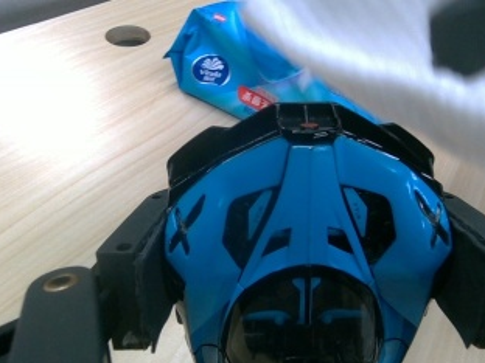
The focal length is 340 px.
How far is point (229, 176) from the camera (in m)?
0.070
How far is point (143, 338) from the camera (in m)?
0.070
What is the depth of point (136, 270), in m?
0.066
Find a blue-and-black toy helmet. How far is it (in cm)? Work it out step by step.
Pixel: (308, 238)
Edges: (162, 237), (450, 237)
Span in pixels = 450 - 162 = 288 px
Actual span: about 6.4 cm
Depth = focal length * actual span / span in pixels = 340 * 6.4 / 288 = 7.6 cm
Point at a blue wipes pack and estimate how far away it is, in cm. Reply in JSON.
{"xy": [232, 72], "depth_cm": 30.1}
